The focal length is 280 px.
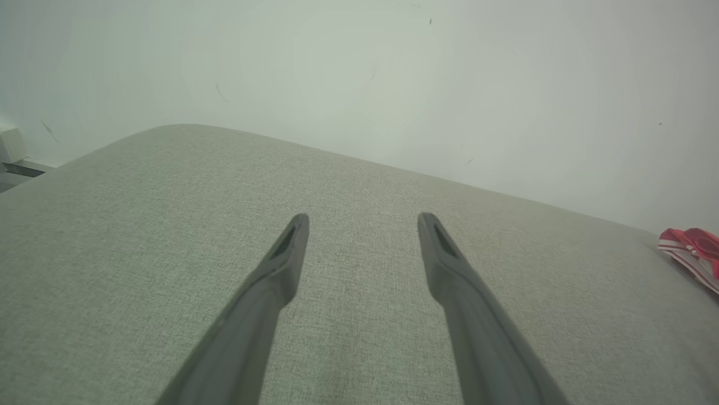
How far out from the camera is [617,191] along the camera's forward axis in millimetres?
650

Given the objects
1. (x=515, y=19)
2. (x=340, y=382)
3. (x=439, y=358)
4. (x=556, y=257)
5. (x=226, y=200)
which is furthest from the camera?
(x=515, y=19)

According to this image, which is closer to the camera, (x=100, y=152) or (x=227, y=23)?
(x=100, y=152)

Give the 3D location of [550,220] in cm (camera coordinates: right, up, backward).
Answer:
(30.0, -1.0, -42.2)

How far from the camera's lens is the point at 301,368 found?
0.170 meters

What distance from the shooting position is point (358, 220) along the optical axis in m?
0.291

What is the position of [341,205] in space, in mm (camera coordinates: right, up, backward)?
(-22, 10, -310)

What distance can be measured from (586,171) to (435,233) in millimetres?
747

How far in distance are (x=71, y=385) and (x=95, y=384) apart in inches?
0.49

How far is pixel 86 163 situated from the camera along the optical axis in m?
0.304

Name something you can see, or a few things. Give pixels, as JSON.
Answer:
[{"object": "garment", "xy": [693, 251]}]

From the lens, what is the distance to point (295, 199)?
0.986ft

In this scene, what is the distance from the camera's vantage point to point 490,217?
37.0cm

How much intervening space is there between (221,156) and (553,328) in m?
0.416

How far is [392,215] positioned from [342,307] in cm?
14.0

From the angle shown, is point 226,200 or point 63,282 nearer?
point 63,282

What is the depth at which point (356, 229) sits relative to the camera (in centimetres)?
28.0

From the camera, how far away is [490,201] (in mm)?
423
